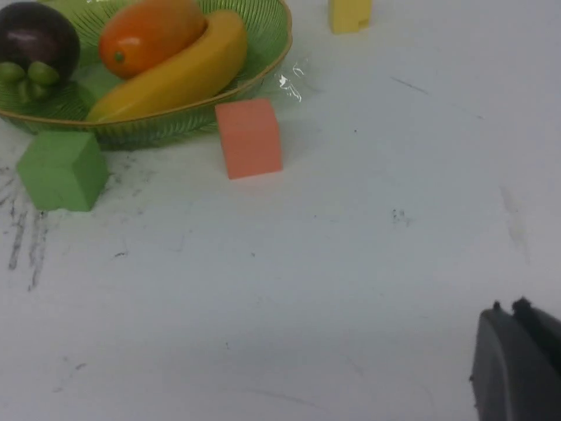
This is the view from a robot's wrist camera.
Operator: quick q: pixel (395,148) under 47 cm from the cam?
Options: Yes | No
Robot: Yes
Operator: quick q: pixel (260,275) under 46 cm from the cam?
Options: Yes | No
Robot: Yes
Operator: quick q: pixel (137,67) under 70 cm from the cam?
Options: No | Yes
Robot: Yes
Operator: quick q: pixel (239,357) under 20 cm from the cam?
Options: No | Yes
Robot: No
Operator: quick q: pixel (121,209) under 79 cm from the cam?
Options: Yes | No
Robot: Yes
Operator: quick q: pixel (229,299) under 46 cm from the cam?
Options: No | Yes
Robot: Yes
